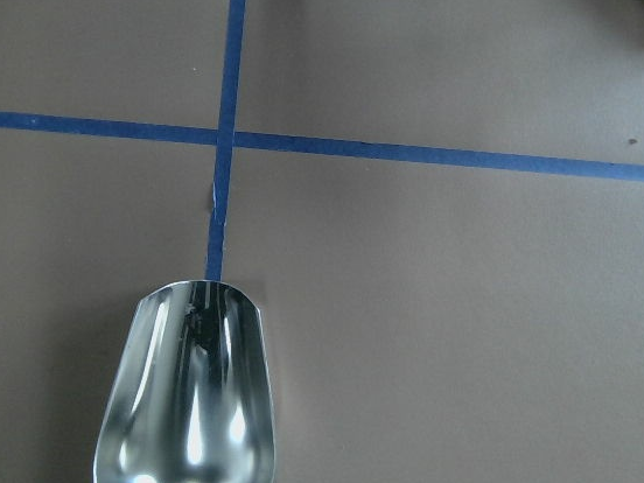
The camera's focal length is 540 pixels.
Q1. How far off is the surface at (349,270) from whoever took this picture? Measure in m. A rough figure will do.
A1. 0.34

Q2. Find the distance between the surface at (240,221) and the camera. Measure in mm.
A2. 336

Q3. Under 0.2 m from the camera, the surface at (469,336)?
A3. No.

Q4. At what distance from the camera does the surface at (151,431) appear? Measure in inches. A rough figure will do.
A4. 12

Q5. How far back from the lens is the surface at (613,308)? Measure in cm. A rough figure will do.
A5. 35

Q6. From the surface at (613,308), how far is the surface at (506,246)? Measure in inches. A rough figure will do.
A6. 3

